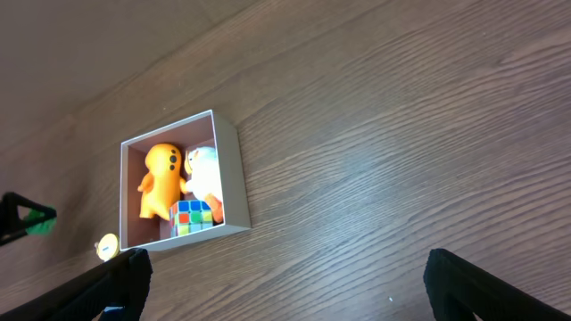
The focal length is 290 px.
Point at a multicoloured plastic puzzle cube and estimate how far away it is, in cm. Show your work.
Pixel: (191, 212)
Endpoints: (169, 219), (212, 214)
Size in pixels = sqrt((212 - 169)^2 + (219 - 214)^2) = 43 px
True size: about 7.4 cm
Depth = focal length * true size / size in pixels = 290 * 7.4 / 43 = 49.9 cm
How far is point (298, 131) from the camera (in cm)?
51.5
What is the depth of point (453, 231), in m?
0.39
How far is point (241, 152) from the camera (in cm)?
54.1
